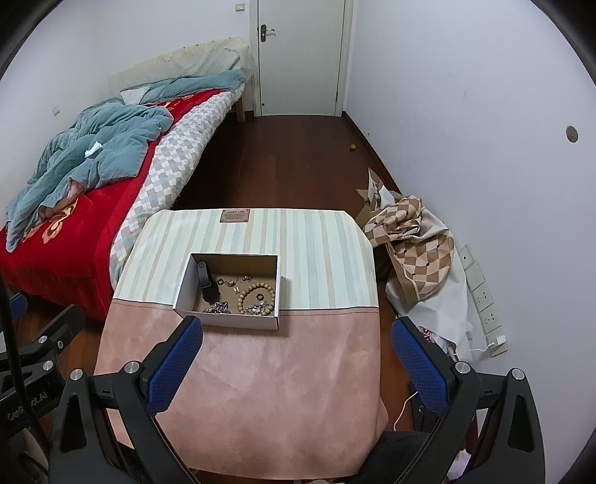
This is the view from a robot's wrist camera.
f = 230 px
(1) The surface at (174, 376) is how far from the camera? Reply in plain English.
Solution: The depth is 3.0 inches.
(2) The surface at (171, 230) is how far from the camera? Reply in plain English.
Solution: The depth is 21.4 inches.
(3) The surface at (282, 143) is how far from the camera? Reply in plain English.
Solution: The depth is 68.5 inches.
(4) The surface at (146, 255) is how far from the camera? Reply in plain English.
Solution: The depth is 19.5 inches.
